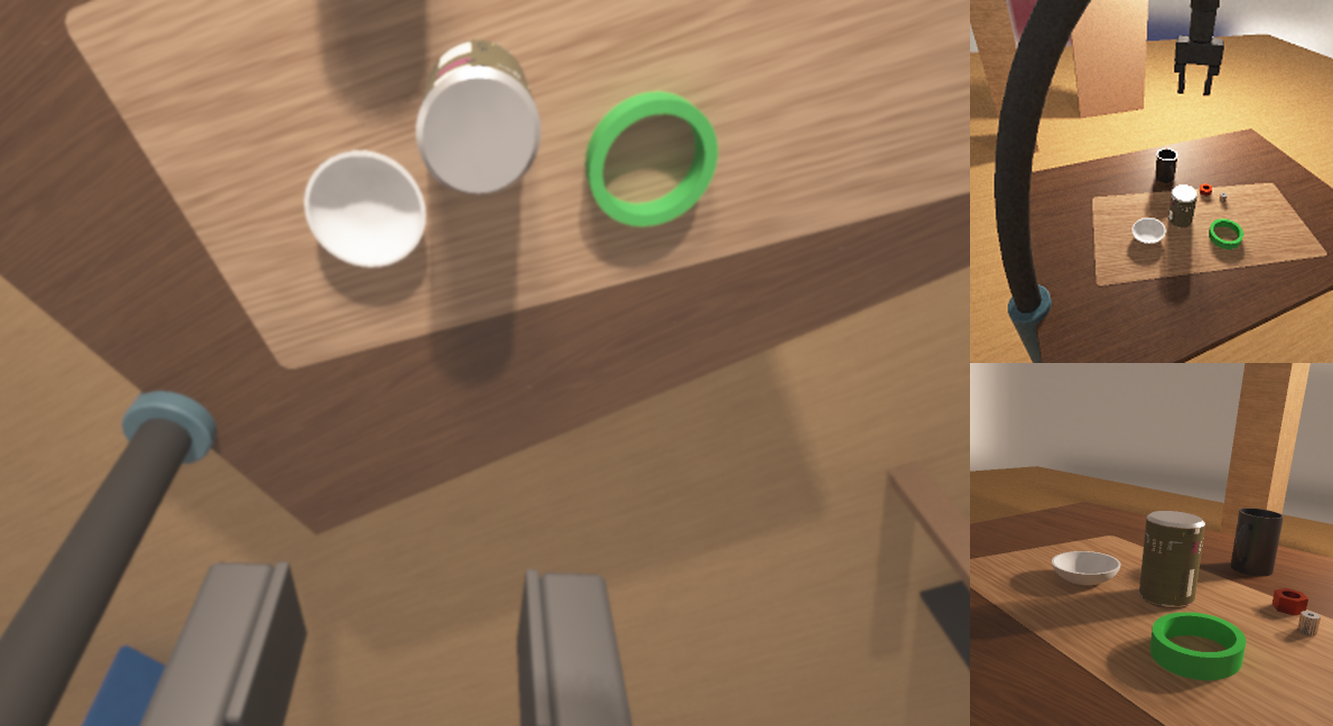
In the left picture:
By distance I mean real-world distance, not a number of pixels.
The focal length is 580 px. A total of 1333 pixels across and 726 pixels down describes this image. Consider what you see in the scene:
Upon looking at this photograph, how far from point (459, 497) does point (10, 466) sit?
1318 millimetres

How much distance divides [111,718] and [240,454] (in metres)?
2.20

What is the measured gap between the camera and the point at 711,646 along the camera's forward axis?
234.6 centimetres

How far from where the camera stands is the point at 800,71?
1.401 feet

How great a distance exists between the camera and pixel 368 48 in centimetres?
41.1

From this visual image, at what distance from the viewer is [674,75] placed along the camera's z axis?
16.78 inches

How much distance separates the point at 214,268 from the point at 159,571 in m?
1.91

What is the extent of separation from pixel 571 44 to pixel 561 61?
13mm

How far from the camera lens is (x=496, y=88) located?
1.072 ft

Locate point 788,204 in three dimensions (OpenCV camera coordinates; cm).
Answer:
(25.0, -13.1, 48.7)

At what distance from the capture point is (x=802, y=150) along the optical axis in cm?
46.1

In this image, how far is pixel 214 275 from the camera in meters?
0.52

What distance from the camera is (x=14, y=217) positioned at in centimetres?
47.9

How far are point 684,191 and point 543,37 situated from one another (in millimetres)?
158

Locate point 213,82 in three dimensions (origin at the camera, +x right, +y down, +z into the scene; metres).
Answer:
(-0.199, -0.204, 0.422)

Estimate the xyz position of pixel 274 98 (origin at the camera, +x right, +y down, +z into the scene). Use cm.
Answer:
(-15.6, -19.6, 42.9)

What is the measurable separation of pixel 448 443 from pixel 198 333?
10.93 inches

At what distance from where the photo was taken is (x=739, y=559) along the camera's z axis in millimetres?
2001
